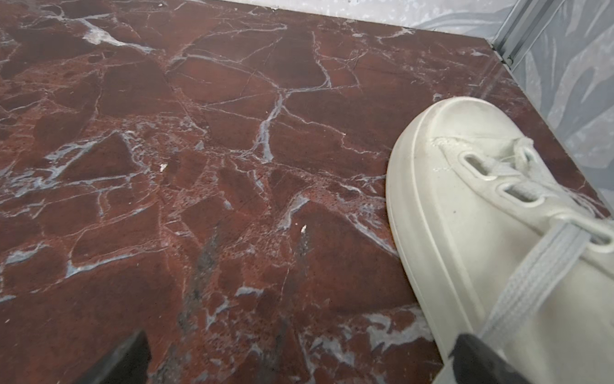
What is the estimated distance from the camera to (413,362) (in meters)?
0.17

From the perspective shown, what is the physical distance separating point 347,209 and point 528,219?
10.0cm

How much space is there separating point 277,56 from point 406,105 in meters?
0.13

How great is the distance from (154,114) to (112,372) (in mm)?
193

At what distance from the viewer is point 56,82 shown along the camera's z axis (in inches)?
9.11

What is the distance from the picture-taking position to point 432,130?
20.4 cm

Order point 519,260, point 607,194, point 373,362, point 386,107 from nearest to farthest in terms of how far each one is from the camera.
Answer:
point 519,260, point 373,362, point 386,107, point 607,194

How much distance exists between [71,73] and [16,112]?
0.05 metres

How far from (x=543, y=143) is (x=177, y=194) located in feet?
1.05

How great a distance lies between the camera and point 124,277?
0.16 metres

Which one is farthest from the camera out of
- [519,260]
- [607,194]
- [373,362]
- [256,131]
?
[607,194]

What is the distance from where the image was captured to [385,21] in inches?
16.49

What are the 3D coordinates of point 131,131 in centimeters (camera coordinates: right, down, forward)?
(-12.8, -4.2, 21.7)

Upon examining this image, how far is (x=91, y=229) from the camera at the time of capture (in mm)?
174

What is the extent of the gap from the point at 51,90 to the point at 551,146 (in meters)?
0.43

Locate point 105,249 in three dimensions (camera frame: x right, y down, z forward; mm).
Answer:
(-111, 29, 169)

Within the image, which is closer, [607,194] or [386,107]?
[386,107]

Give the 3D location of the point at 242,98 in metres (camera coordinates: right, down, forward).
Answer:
(-0.055, -0.075, 0.256)

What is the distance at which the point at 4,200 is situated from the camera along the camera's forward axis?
17.4 centimetres

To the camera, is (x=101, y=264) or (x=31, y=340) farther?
(x=101, y=264)

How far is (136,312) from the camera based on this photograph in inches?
6.12

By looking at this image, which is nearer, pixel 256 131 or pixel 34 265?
pixel 34 265

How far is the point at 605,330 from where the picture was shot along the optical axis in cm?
10.8
